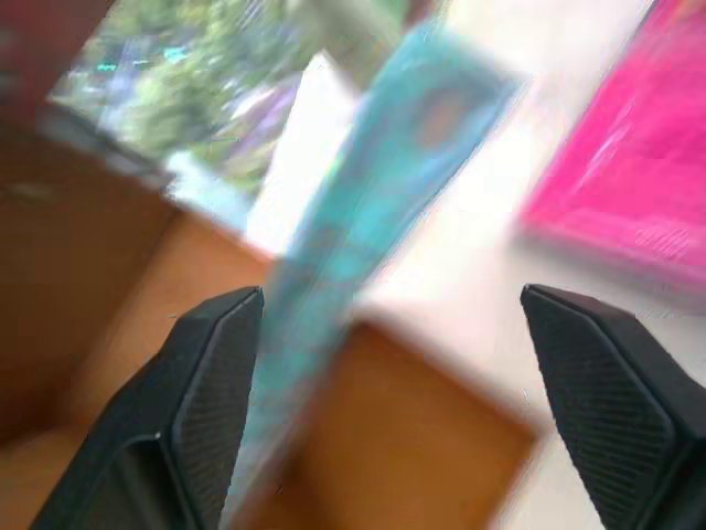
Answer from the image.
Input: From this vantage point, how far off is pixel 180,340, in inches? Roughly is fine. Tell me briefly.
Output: The z-distance from the camera to pixel 180,340 is 3in.
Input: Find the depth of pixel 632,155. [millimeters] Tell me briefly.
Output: From the lens, pixel 632,155 is about 267mm away.
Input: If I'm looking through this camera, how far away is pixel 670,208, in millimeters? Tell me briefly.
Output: In this image, the depth of pixel 670,208 is roughly 243mm.
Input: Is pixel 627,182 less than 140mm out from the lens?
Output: no
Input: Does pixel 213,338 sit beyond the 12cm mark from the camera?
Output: no
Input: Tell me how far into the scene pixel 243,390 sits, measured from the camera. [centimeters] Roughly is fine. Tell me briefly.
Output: The z-distance from the camera to pixel 243,390 is 9cm.
